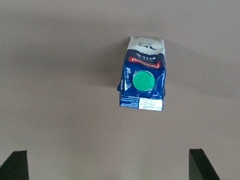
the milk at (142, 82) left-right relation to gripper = right
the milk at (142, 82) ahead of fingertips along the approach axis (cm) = 27
